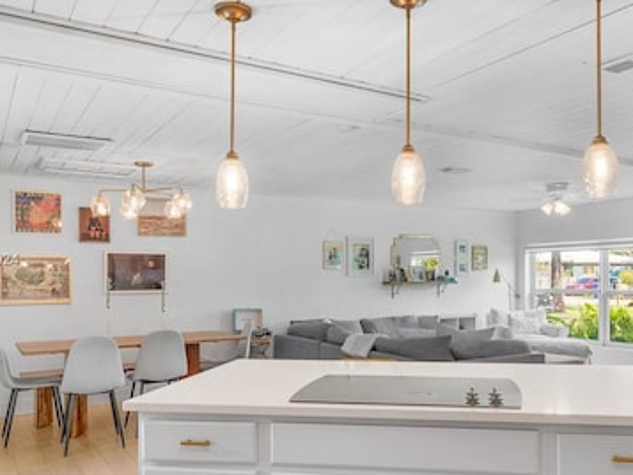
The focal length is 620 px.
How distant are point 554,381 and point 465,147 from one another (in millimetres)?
2658

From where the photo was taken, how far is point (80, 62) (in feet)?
9.71

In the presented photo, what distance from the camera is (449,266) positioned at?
8885 millimetres

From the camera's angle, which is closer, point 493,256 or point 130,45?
point 130,45

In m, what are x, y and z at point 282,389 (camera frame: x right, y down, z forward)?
(-0.12, 0.58, 2.35)

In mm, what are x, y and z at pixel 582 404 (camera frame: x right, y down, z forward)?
(874, 550, 1954)

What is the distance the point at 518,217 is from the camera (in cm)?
958

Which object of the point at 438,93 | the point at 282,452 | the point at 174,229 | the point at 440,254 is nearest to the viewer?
the point at 282,452

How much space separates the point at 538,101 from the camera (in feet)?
11.6

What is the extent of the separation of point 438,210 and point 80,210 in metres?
4.78

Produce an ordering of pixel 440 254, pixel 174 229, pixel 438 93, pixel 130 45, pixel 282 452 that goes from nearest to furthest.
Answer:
pixel 282 452
pixel 130 45
pixel 438 93
pixel 174 229
pixel 440 254

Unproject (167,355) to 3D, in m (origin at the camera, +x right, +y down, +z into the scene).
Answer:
(-1.26, 1.01, 5.36)

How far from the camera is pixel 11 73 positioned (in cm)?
317

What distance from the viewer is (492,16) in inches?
95.2

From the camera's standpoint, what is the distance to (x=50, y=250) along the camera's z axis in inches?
248

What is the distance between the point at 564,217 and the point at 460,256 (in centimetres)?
163

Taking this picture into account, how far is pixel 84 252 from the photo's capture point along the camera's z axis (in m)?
6.43

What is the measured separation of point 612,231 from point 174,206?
19.7 feet

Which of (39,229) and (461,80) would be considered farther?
(39,229)

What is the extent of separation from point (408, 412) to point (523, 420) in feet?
1.18

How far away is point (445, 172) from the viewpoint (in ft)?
19.4

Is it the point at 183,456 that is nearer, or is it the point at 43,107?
the point at 183,456

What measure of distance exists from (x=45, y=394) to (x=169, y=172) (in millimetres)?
2254
